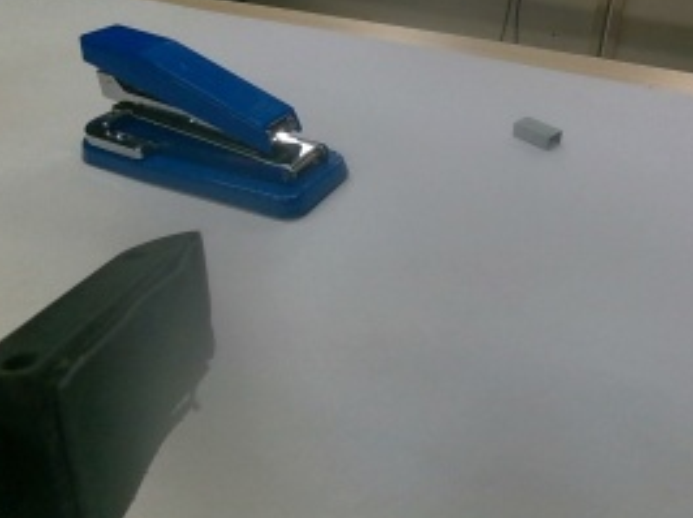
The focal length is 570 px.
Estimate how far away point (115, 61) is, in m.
0.260
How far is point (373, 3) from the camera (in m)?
1.559
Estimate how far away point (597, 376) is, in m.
0.181
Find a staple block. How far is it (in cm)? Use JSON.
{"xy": [535, 131], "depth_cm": 30.5}
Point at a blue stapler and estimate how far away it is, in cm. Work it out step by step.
Position in the image: (196, 134)
Endpoints: (187, 191), (224, 71)
Apparent span = sqrt((224 - 187)**2 + (191 - 71)**2) = 126 px
True span ~ 5.7 cm
Distance = focal length * true span / apparent span = 570 * 5.7 / 126 = 25.8 cm
